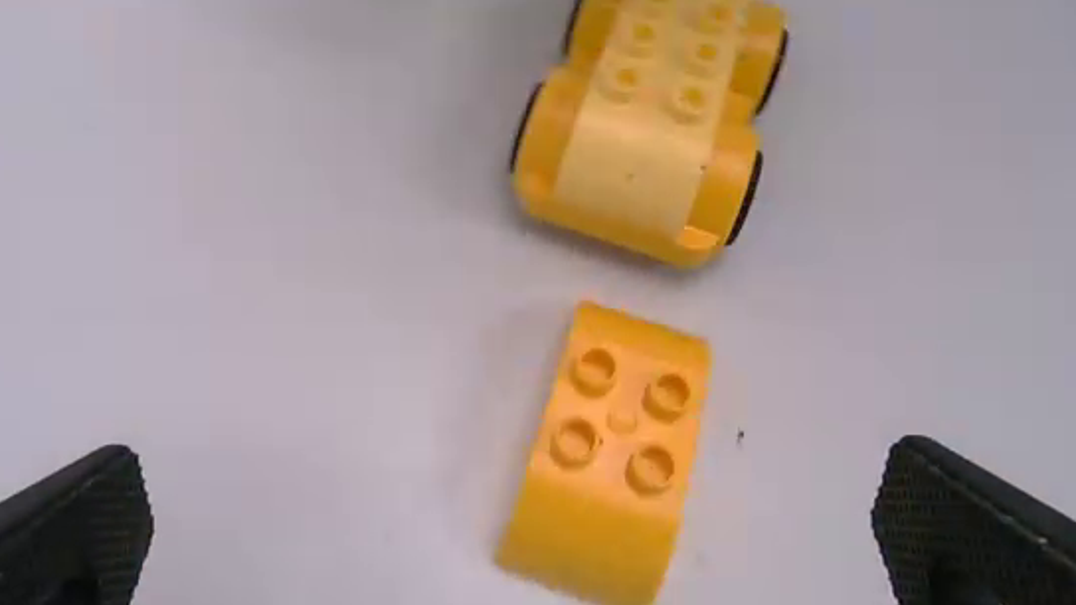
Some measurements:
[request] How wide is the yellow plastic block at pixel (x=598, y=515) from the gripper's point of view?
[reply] The width of the yellow plastic block at pixel (x=598, y=515) is 3.1 centimetres.
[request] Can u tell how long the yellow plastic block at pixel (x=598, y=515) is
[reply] The real-world length of the yellow plastic block at pixel (x=598, y=515) comes to approximately 5.8 centimetres.
